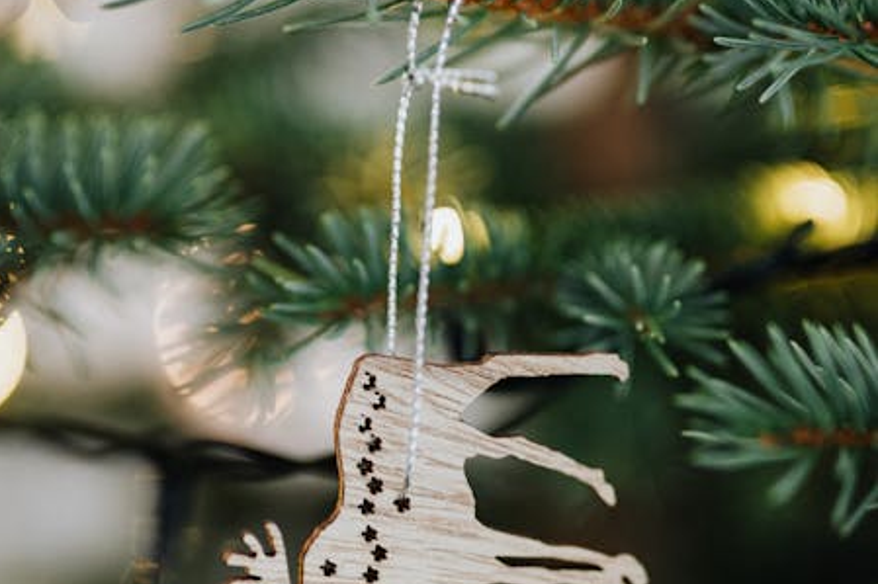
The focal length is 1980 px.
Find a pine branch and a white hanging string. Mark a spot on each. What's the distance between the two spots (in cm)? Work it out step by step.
Pine branch: at (642, 303), depth ~ 36.9 cm
White hanging string: at (431, 206), depth ~ 33.8 cm
Gap in the image plane ~ 4.3 cm
Depth gap = 36.9 - 33.8 = 3.1 cm
Straight-line distance = sqrt(gap in the image plane**2 + depth gap**2) = sqrt(4.3**2 + 3.1**2) = 5.3 cm
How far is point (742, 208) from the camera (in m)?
0.47
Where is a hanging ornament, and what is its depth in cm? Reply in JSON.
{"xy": [399, 502], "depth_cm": 33.9}
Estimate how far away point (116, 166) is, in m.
0.39
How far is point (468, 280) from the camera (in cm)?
39.4
